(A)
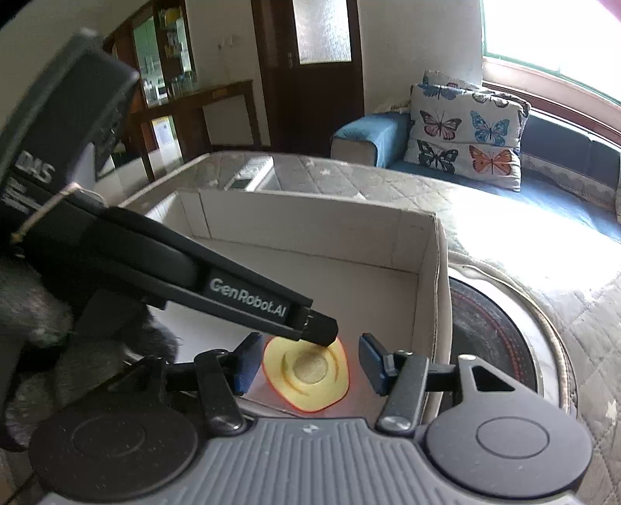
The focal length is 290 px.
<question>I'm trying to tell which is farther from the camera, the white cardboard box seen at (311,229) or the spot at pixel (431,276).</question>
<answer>white cardboard box seen at (311,229)</answer>
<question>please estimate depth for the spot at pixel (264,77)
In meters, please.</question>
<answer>1.925</answer>
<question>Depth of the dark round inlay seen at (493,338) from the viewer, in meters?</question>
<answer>0.208</answer>
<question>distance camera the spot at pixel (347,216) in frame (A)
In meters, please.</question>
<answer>0.254</answer>
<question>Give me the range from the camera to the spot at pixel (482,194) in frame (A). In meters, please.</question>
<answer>0.389</answer>
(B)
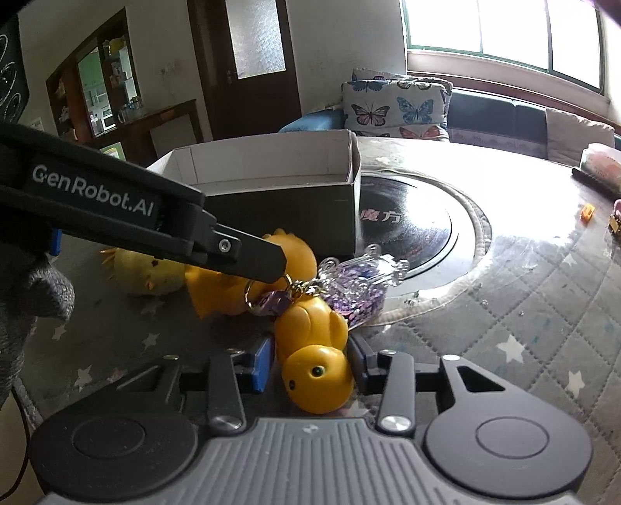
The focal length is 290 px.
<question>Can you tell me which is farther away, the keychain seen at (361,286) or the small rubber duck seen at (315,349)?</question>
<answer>keychain</answer>
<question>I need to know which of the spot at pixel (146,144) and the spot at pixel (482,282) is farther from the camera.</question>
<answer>spot at pixel (146,144)</answer>
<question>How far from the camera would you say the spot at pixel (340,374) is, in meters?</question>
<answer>0.114</answer>
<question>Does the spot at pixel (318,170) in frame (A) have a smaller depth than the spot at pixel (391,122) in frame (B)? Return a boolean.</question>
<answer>True</answer>
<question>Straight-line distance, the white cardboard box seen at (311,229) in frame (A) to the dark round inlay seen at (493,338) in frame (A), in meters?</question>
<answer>0.198</answer>
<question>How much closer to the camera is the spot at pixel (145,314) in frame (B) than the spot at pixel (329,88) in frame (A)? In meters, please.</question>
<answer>1.665</answer>
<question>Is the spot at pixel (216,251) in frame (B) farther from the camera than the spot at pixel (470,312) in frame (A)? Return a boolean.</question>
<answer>False</answer>
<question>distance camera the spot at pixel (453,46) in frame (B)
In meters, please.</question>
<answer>1.692</answer>
